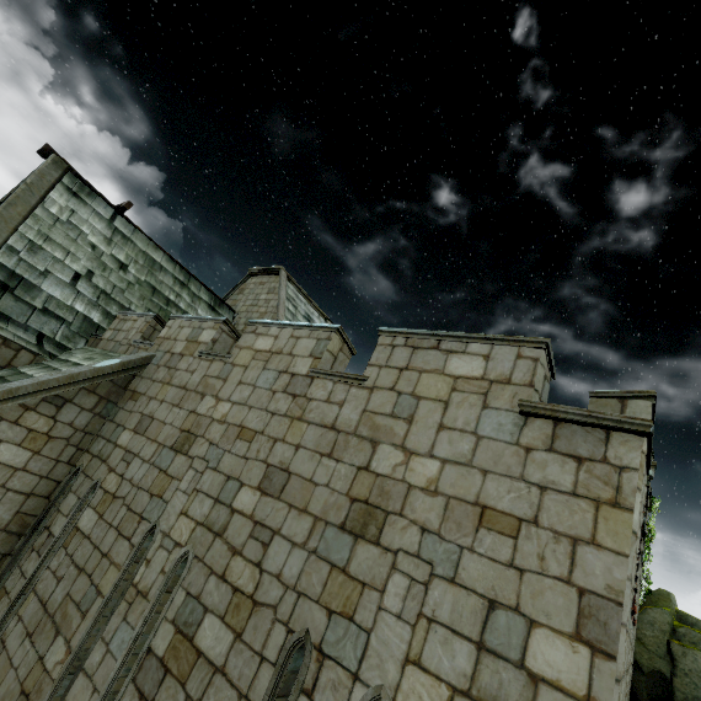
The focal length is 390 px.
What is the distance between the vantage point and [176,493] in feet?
20.6

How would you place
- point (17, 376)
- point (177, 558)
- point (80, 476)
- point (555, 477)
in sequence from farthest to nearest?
1. point (17, 376)
2. point (80, 476)
3. point (177, 558)
4. point (555, 477)

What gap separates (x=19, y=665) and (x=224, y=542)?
3843mm

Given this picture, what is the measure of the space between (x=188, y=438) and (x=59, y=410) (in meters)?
3.30

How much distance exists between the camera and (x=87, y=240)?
1325 centimetres

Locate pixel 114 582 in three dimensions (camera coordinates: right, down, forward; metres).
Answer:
(-3.41, 3.37, 5.87)

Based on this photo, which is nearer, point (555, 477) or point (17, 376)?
point (555, 477)

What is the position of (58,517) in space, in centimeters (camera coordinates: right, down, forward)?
(-545, 312, 758)

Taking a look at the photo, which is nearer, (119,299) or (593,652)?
(593,652)

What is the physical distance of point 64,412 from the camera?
26.8 feet

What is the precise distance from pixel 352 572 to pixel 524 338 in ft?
10.7

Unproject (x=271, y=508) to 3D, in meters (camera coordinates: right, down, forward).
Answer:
(-1.02, 2.06, 5.19)

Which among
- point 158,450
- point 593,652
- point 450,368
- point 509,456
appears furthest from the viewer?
point 158,450

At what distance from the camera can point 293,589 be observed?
4.43 m

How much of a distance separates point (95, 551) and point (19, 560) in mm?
2236

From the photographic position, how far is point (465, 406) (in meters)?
4.56

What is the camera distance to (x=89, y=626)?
565 centimetres

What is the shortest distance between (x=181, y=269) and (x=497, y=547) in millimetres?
16577

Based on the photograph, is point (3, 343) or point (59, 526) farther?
point (3, 343)

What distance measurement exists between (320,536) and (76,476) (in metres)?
6.12

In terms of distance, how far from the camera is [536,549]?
3466 millimetres

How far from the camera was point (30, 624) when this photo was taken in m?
6.34

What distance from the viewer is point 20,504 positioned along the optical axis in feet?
25.5
